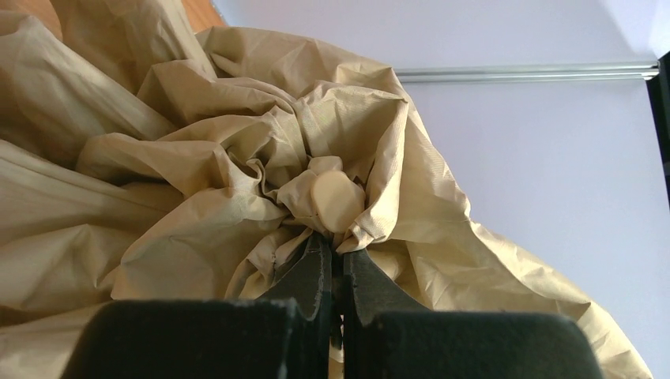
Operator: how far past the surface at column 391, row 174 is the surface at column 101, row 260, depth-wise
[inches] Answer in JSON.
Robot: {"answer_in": 1.4}
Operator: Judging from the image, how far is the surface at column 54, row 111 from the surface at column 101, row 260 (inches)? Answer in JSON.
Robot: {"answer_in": 3.0}
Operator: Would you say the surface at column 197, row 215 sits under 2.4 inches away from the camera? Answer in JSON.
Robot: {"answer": false}
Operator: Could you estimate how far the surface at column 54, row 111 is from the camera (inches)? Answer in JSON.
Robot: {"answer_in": 6.4}
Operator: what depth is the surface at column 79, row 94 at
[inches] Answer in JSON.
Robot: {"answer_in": 6.4}
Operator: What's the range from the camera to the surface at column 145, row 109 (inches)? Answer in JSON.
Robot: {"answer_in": 6.9}
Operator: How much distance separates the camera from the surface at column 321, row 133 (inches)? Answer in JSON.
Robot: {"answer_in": 5.6}
